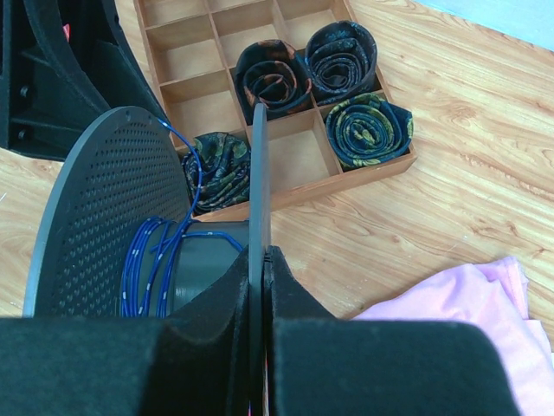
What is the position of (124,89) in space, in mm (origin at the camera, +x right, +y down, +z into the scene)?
(-104, -81, 252)

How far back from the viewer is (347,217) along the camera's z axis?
0.442 metres

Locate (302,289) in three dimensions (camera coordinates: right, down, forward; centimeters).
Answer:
(0.7, 2.1, 9.7)

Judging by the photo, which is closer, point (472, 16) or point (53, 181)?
point (53, 181)

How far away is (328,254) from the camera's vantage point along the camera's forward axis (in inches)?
16.95

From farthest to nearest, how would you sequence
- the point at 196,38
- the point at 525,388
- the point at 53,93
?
1. the point at 196,38
2. the point at 525,388
3. the point at 53,93

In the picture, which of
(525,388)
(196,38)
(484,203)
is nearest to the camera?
(525,388)

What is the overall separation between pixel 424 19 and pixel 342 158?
27.6 centimetres

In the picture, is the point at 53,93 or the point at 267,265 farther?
the point at 53,93

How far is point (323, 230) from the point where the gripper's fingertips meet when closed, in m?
0.295

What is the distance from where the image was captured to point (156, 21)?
0.512m

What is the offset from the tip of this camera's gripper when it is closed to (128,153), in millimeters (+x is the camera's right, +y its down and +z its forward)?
(-63, -43, 21)

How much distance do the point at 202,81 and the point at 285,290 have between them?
40.5 centimetres

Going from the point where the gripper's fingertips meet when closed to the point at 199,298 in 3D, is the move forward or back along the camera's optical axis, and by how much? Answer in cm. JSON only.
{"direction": "back", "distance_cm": 5.8}

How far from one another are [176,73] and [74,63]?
0.317m

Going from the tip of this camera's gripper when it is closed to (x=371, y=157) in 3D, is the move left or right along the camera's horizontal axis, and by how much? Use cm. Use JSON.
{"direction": "right", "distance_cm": 10.9}

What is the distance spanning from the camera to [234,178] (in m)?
0.394

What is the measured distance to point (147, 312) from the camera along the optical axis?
0.523ft

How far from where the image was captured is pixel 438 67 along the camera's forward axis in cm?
49.4

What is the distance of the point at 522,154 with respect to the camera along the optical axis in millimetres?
460

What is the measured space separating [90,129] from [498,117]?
49.5 centimetres

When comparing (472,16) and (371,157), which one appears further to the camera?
(472,16)

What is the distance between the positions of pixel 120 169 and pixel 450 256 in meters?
0.385

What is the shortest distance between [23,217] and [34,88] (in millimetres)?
307

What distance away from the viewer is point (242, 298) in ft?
0.301

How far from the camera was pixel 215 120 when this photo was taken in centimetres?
47.2

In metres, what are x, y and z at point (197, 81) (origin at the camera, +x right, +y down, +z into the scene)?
(-0.096, -0.153, 0.450)
